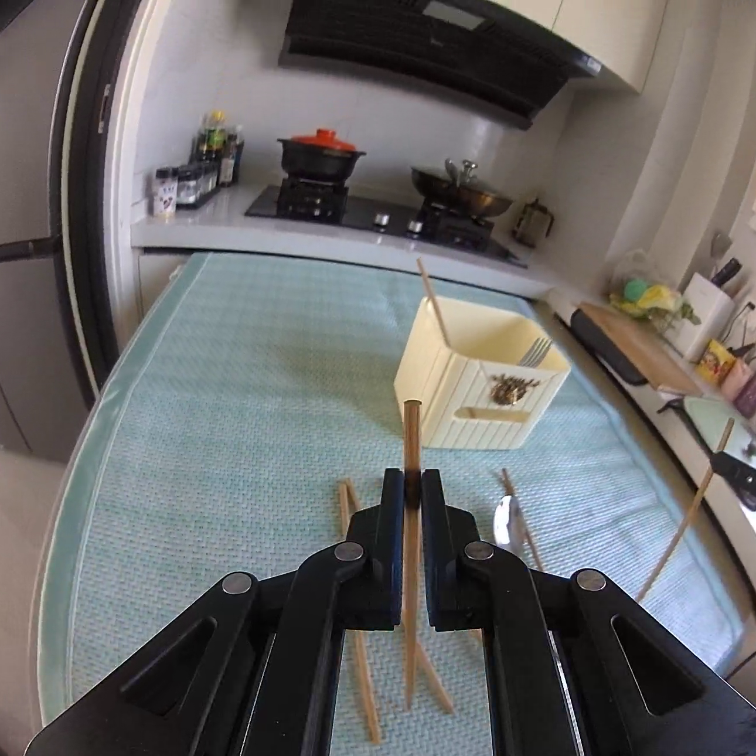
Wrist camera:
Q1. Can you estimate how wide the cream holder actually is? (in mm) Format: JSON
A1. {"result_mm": 176}

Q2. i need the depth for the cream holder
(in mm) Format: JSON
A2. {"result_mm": 338}

